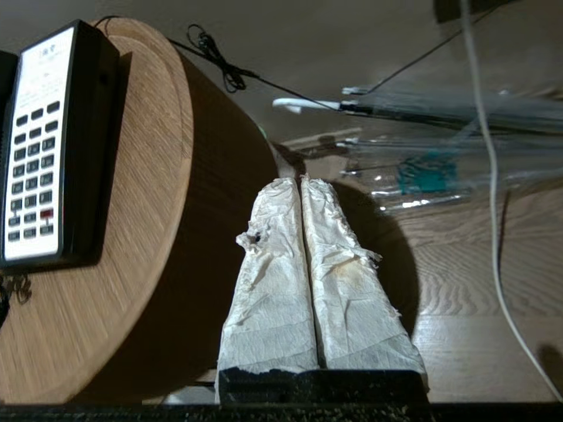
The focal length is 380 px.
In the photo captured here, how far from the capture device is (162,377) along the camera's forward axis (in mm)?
323

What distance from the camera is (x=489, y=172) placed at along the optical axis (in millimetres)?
658

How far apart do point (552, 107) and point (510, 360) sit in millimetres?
420

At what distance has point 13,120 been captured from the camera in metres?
0.327

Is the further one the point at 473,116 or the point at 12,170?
the point at 473,116

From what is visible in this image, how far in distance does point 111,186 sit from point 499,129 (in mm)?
582

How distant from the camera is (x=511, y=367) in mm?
654

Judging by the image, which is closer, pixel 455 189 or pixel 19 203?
pixel 19 203

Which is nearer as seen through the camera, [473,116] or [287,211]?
[287,211]

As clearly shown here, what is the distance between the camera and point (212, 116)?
31.3 centimetres

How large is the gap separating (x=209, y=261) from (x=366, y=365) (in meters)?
0.232

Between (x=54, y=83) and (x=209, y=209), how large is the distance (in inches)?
6.90

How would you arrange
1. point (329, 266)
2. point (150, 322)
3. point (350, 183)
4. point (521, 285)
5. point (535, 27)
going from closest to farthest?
point (329, 266) < point (150, 322) < point (535, 27) < point (521, 285) < point (350, 183)

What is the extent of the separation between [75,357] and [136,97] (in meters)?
0.214

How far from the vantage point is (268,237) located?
3.61 inches

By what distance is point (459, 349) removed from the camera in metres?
0.691

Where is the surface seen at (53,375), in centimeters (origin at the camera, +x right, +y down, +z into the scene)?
(-17.7, 12.8, 28.2)

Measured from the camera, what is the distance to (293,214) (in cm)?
9.7

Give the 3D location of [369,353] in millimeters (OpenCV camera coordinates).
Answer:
(17, 27, 72)

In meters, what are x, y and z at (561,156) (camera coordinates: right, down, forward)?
(0.457, -0.089, 0.633)

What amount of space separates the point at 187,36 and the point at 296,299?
0.557m

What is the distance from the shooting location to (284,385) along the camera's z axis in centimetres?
6.7

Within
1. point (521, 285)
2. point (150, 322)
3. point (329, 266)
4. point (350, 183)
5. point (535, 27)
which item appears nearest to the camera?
point (329, 266)
